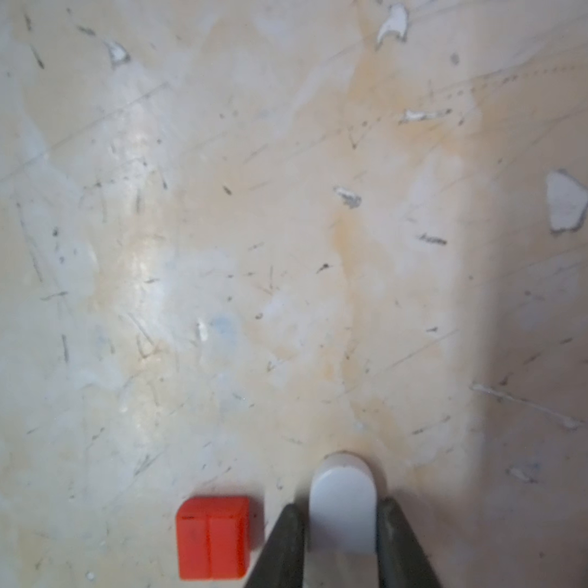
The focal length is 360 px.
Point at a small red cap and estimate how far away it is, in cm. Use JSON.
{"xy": [214, 538], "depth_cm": 9.1}
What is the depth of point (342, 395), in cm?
9.3
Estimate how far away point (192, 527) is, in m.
0.091
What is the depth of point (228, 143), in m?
0.084
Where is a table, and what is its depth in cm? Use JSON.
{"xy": [169, 225], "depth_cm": 8.6}
